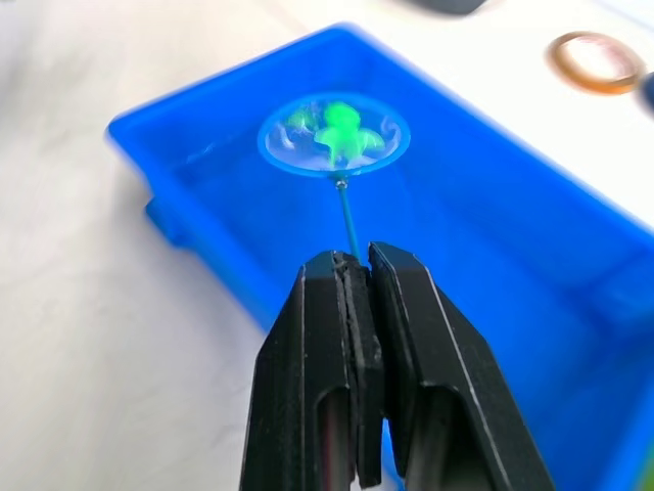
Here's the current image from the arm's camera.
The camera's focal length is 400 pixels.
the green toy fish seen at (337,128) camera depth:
20.6cm
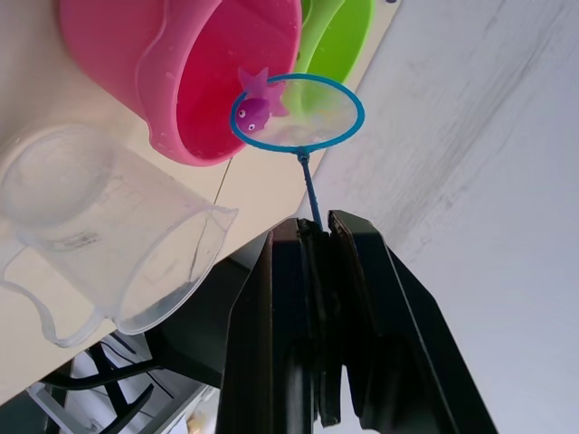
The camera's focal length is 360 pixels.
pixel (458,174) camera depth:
69.5cm
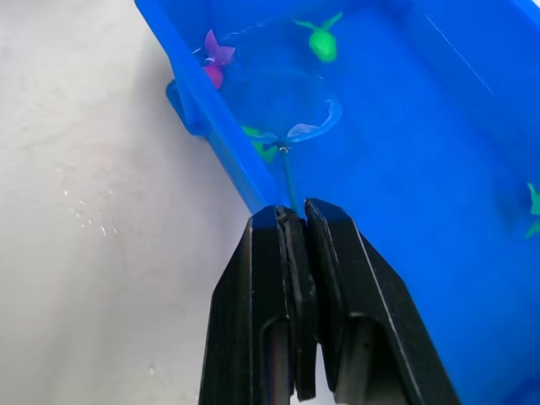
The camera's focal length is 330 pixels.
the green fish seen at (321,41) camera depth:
21.2cm
